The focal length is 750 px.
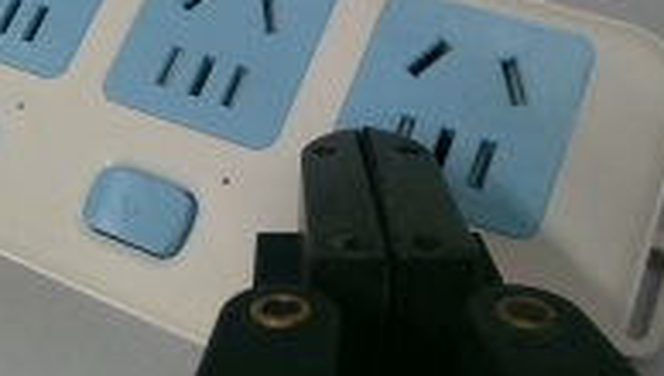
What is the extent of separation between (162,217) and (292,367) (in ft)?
0.203

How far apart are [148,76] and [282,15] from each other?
0.083ft

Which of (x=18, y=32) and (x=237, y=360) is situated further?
(x=18, y=32)

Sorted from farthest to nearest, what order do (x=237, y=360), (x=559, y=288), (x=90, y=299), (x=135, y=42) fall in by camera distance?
1. (x=90, y=299)
2. (x=135, y=42)
3. (x=559, y=288)
4. (x=237, y=360)

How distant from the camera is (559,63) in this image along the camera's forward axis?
0.116m

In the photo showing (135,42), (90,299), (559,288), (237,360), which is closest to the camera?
(237,360)

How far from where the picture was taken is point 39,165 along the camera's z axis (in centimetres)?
12.5

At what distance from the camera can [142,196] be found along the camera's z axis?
0.120 meters

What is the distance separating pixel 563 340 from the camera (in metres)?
0.067

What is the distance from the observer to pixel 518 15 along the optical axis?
0.120 metres

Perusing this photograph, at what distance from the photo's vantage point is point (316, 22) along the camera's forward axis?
0.407ft

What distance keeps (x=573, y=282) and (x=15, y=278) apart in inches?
4.31

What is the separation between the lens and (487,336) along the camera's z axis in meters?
0.067

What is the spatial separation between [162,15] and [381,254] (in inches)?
2.95

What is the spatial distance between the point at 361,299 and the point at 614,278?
4.9 cm

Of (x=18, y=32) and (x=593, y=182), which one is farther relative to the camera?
(x=18, y=32)

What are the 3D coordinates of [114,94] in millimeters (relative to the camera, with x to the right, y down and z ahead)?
(-38, -16, 126)

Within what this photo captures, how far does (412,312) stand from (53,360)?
0.098 m

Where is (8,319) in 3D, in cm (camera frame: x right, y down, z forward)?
(-6.6, 2.7, 15.1)

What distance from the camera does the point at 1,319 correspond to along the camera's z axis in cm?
15.1

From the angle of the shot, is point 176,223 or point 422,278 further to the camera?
point 176,223

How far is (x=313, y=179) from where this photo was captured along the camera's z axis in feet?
0.285

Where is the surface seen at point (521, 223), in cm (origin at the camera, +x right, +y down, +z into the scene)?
(2.7, 0.5, 11.0)
